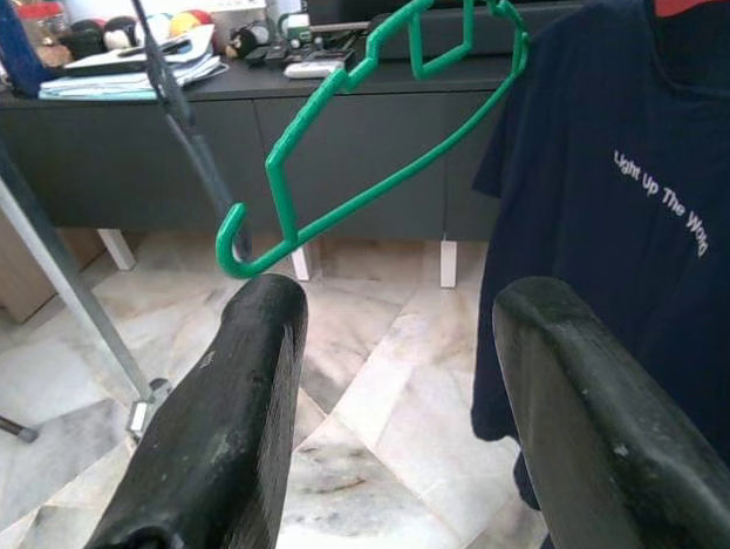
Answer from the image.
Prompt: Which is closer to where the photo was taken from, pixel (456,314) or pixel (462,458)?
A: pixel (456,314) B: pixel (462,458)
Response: B

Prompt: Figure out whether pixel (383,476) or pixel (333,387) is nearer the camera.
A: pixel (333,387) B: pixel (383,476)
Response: B

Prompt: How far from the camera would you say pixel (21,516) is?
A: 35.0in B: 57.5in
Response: A

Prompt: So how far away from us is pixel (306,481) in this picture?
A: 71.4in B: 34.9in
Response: B

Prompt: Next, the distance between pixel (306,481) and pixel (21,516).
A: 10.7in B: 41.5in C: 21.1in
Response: C

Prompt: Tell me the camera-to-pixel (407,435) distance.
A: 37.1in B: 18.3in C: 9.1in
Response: A

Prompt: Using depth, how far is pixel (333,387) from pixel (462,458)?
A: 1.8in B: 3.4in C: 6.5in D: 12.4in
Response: D

